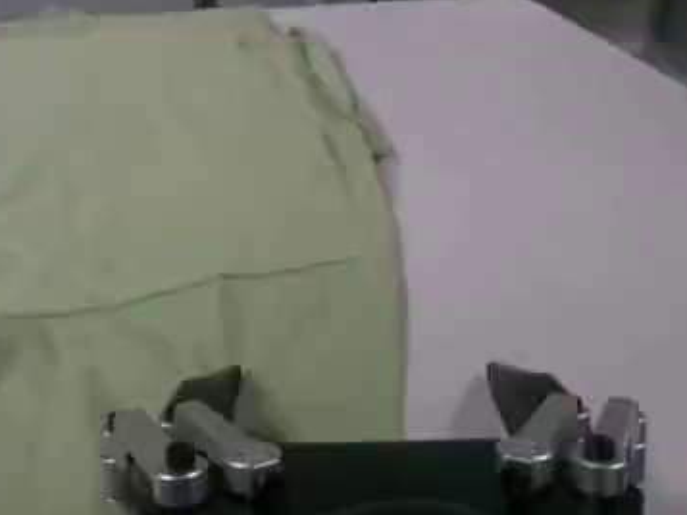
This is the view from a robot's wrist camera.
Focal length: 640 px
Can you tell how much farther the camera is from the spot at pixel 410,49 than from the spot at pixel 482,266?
15.9 cm
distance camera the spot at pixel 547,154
30.1 cm
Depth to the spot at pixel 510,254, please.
24.5 cm
